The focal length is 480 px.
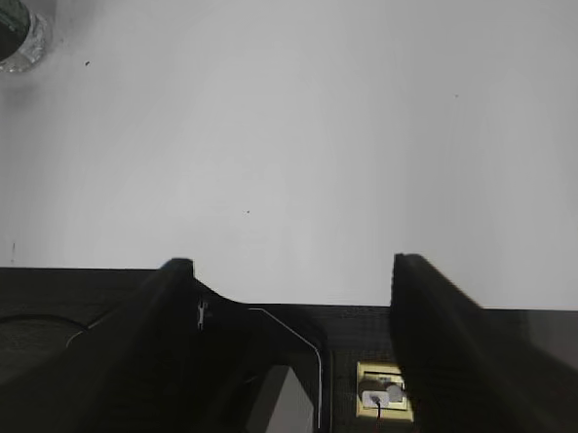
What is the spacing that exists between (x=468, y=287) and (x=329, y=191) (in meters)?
0.13

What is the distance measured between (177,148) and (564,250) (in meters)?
0.31

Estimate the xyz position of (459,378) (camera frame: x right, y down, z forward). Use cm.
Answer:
(2.8, 2.6, 7.9)

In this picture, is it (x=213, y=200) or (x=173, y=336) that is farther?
(x=213, y=200)

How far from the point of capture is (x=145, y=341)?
87 millimetres

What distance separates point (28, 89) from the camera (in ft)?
1.32

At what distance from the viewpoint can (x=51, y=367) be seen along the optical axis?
0.08 m

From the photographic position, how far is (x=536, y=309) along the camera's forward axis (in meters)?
0.36

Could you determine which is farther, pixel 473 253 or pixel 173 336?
pixel 473 253

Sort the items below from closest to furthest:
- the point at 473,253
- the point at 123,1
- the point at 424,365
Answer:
the point at 424,365 → the point at 473,253 → the point at 123,1

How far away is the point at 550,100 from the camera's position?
14.21 inches

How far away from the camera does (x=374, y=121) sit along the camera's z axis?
37.5 cm

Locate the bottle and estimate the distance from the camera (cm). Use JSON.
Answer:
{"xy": [10, 35], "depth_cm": 35.1}

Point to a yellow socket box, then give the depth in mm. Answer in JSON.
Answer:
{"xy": [383, 390], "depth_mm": 1136}

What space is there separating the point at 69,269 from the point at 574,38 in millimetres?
437

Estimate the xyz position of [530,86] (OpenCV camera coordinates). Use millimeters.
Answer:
(186, -101, 363)

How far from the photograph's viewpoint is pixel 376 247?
37.0 centimetres

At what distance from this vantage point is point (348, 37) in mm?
381

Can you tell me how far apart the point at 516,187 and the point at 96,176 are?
330 mm
